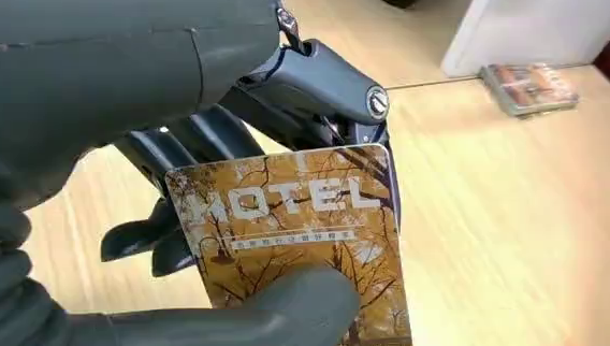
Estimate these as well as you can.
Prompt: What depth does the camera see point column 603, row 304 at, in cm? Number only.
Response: 27.2

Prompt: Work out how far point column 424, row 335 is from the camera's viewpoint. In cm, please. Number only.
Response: 23.1

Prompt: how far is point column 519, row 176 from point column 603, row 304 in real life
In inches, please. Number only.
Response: 4.3

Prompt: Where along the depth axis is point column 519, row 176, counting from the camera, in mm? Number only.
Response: 340

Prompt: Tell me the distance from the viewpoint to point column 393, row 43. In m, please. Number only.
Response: 0.429

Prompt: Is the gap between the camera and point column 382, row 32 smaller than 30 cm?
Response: no

